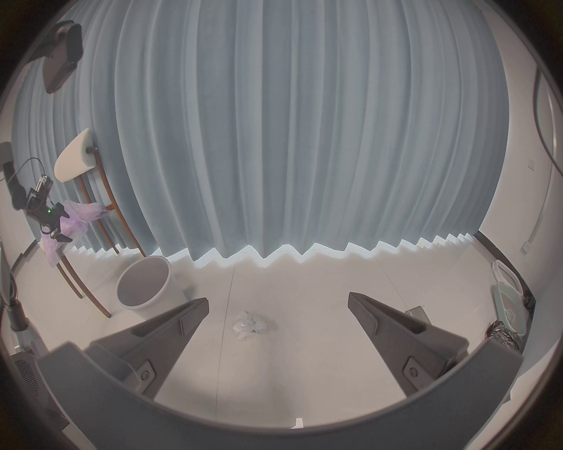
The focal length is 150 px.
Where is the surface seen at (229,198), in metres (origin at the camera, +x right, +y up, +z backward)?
(-0.218, 0.117, -0.617)

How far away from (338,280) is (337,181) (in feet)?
1.509

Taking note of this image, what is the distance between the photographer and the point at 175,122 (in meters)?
0.432

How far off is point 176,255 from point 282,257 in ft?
2.062

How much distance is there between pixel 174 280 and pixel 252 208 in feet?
1.342

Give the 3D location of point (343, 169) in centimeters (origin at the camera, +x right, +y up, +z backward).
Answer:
(24.6, 22.3, -55.1)

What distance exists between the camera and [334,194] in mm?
638

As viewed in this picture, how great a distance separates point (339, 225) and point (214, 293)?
677mm

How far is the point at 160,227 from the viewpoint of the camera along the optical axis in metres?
0.655

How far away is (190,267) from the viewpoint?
0.729 meters

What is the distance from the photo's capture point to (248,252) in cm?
83.7

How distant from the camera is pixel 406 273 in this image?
675mm

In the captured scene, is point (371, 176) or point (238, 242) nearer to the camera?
point (371, 176)

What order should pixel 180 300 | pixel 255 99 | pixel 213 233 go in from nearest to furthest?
pixel 255 99 → pixel 180 300 → pixel 213 233

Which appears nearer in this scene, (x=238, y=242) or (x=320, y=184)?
(x=320, y=184)

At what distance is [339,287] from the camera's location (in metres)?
0.654

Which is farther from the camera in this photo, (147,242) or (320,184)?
(147,242)

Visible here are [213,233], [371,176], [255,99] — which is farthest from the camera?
[213,233]

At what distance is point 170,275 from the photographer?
0.408 metres

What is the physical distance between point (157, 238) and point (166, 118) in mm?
580

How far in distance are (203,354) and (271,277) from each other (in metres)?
0.434

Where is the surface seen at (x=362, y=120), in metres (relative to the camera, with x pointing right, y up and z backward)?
(0.291, 0.376, -0.432)

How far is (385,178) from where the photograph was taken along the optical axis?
22.07 inches
